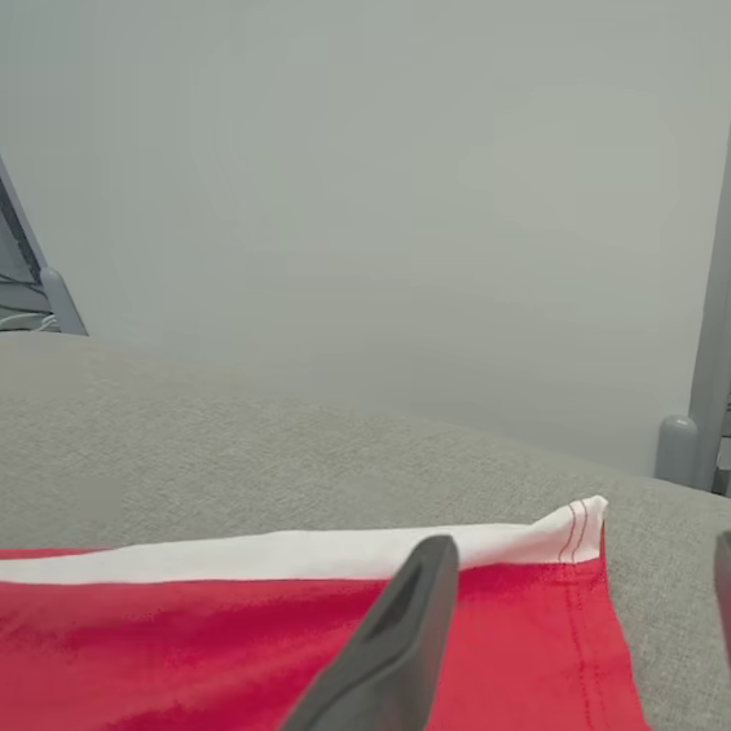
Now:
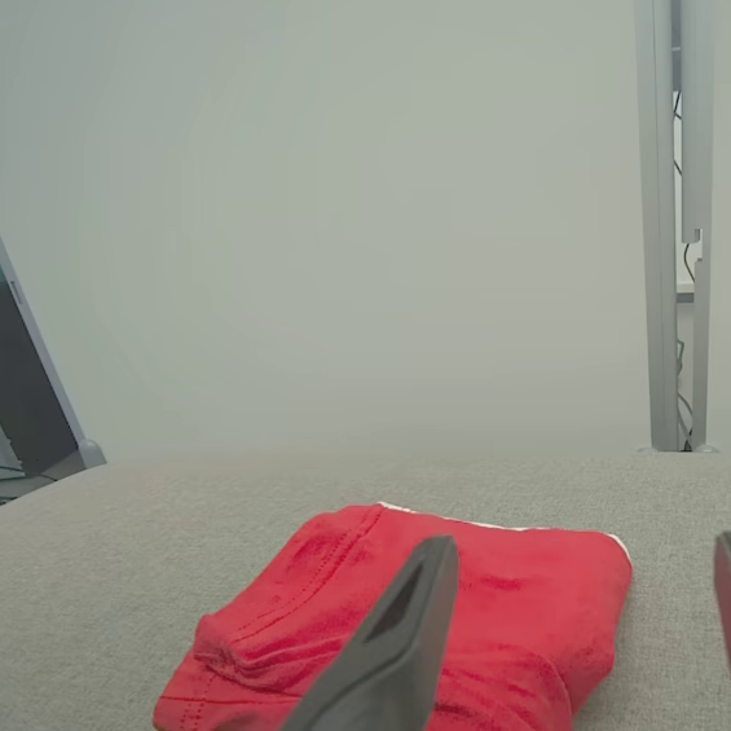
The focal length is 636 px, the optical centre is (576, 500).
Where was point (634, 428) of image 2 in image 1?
[672, 378]
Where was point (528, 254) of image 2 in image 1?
[562, 100]
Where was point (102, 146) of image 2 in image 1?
out of view
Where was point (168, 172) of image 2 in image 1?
out of view
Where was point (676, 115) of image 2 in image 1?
out of view
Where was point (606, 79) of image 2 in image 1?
out of view
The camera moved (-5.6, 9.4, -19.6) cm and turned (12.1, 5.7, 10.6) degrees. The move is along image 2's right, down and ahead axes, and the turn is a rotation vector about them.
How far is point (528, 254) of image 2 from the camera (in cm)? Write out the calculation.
Same point in image 1: (562, 100)
Lens distortion: small
Without the rotation = (562, 100) rotated by (-12.1, -5.7, -10.6) degrees = (447, 277)
Shift in x = 447 - 528 = -81 px
Pixels from centre = 447 - 576 = -129 px
Depth = (focal length × move right - pixels from centre × move ahead) / shift = (636 × (-5.6) - (-129) × (-19.6)) / (-81) = (-3561.6 - 2528.4) / (-81) = -6090 / (-81) = 75.2 cm
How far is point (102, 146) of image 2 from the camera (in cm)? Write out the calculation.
Same point in image 1: out of view, so can't triangulate
Depth ≈ 79.0 cm
